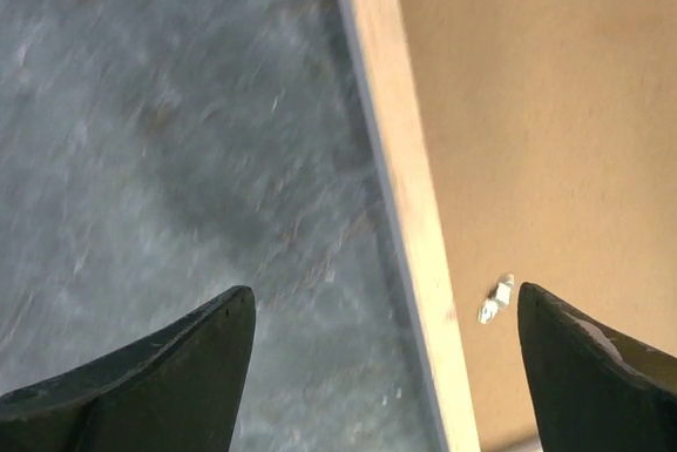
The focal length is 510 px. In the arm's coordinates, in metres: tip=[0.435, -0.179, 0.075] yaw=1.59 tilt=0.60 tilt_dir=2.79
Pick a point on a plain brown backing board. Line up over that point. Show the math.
Plain brown backing board: pixel (647, 83)
Going straight down, the gripper lands at: (348, 231)
Gap right in the picture ≈ 0.124 m
Gap up in the picture ≈ 0.056 m
Picture right, in the arm's axes = (cos(yaw), sin(yaw)) = (cos(1.59), sin(1.59)) = (-0.019, 1.000)
Picture up, in the arm's axes = (-sin(yaw), cos(yaw)) = (-1.000, -0.019)
Move = gap right × picture right + gap up × picture up = 0.124 × (-0.019, 1.000) + 0.056 × (-1.000, -0.019) = (-0.058, 0.123) m
Goal = tip + move = (0.435, -0.179) + (-0.058, 0.123) = (0.377, -0.056) m
Length of the move = √((-0.058)² + 0.123²) = 0.136 m
Already lined up (within 0.02 m)? 0.136 ≥ 0.02, so no
